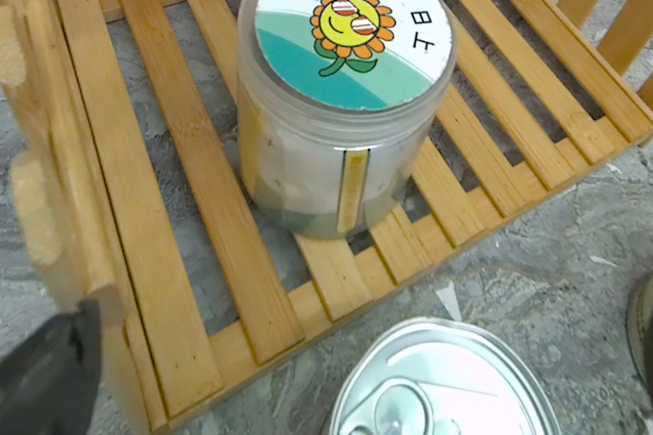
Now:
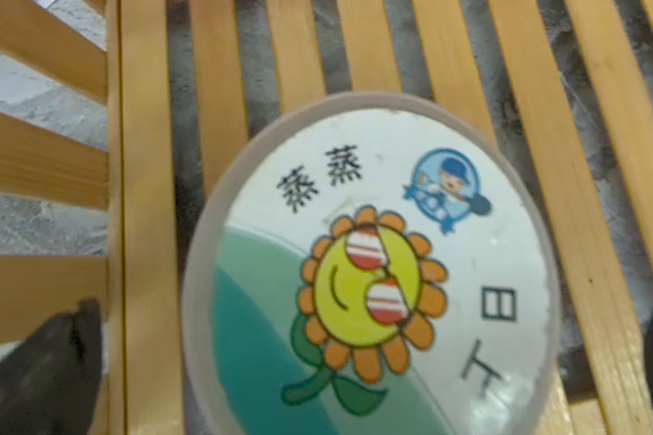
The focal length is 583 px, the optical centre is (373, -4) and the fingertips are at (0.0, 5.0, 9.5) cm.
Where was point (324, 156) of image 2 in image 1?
out of view
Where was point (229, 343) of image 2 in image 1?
[278, 59]
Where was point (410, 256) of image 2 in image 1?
[369, 6]
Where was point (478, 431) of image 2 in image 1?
[429, 65]
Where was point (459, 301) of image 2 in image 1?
[401, 19]
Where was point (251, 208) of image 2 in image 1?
[270, 1]
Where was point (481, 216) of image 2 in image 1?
out of view
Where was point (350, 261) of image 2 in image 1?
[337, 13]
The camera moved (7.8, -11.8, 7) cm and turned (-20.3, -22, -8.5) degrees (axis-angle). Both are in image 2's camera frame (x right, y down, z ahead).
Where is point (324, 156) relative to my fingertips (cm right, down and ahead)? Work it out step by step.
Match in image 1: out of view, so can't triangulate
Depth ~ 13.5 cm
Right of the camera ~ -1.1 cm
Down from the camera ~ 3.5 cm
From the fingertips = (right, down, depth) - fingertips = (-1.1, 3.5, 13.5) - (0.0, 5.0, 9.5) = (-1.1, -1.5, 4.0) cm
Between the fingers? no
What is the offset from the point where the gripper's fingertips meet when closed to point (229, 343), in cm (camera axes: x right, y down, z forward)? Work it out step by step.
Match in image 1: (278, 59)
Lens distortion: small
With the camera's turn undone = (278, 59) rotated by (20.3, 22, 8.5) degrees = (515, -151)
Shift in y = -151 - 343 = -494 px
Pixels from centre = -151 - (-4) = -147 px
Depth = (focal length * move down - pixels from centre * move ahead) / shift = (583 * (-11.8) - (-147) * 7) / (-494) = (-6879.4 - (-1029)) / (-494) = -5850.4 / (-494) = 11.8 cm
Right of the camera ~ -2.9 cm
Down from the camera ~ 6.6 cm
From the fingertips = (right, down, depth) - fingertips = (-2.9, 6.6, 11.8) - (0.0, 5.0, 9.5) = (-2.9, 1.6, 2.3) cm
Between the fingers? no
